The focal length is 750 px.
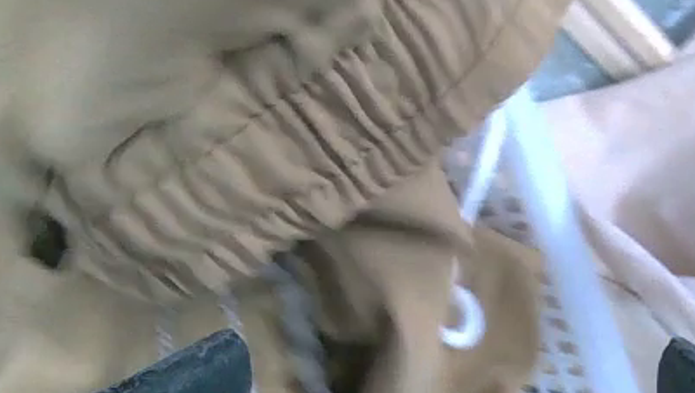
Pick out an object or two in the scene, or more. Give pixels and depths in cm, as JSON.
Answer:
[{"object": "tan shorts", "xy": [183, 58], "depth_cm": 16.1}]

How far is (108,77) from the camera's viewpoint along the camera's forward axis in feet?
0.533

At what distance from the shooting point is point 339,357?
20.4 centimetres

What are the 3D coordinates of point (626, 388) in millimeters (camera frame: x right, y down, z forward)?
(109, 75, 276)

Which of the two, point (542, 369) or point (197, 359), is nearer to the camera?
point (197, 359)

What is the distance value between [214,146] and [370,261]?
0.049m

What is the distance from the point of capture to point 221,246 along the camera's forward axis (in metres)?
0.172

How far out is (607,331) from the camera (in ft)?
0.889

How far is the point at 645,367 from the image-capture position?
0.868 feet

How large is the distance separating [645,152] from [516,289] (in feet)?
0.525

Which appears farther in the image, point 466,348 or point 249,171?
point 466,348

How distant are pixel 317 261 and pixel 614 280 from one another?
0.121 meters

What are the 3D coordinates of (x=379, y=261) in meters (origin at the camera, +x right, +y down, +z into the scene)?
(0.009, 0.016, 0.189)

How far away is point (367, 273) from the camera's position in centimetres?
19.0

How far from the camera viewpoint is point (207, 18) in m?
0.157

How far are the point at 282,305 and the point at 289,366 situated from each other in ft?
0.054

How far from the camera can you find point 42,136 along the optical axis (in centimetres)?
16.7

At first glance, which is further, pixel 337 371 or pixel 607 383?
pixel 607 383
